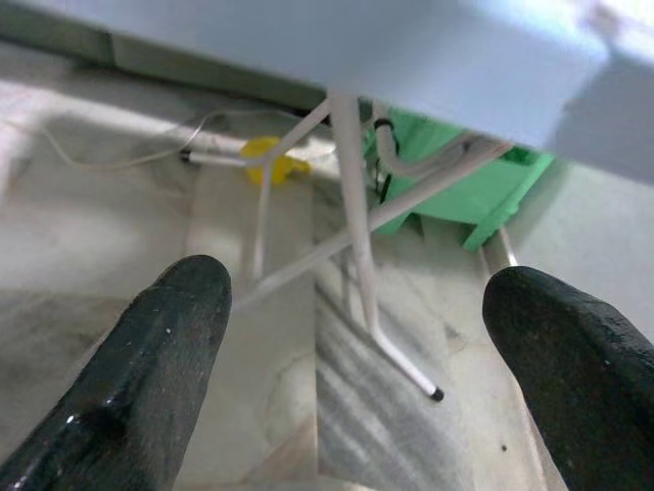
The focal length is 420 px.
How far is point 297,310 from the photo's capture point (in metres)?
0.871

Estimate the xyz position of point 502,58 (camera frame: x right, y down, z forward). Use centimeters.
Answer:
(5.5, -5.9, 13.2)

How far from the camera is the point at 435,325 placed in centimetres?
96.0

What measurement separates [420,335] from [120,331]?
92.0 cm

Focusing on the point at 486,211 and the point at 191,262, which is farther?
the point at 486,211

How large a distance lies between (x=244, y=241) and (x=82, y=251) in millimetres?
318

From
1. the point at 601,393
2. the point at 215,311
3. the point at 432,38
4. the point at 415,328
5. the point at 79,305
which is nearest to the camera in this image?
the point at 601,393

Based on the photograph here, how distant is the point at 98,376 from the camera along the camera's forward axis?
5.7 centimetres

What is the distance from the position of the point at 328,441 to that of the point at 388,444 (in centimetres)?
11.9

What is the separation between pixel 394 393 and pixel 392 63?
2.635 feet

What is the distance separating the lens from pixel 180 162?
0.974 meters

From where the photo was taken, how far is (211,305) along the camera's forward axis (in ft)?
0.277

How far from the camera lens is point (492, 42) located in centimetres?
12.8

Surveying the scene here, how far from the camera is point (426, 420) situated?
32.58 inches

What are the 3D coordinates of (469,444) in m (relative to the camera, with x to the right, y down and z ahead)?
(0.281, 0.408, 0.828)

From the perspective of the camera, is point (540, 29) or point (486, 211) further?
point (486, 211)

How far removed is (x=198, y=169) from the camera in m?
0.979

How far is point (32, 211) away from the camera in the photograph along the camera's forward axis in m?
0.815

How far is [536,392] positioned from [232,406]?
0.744m

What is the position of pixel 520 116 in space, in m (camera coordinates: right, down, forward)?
(0.068, -0.045, 0.147)

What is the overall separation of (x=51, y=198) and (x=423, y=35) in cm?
92.8

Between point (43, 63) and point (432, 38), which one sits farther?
point (43, 63)

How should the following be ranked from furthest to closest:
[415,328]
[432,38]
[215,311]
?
[415,328] → [432,38] → [215,311]
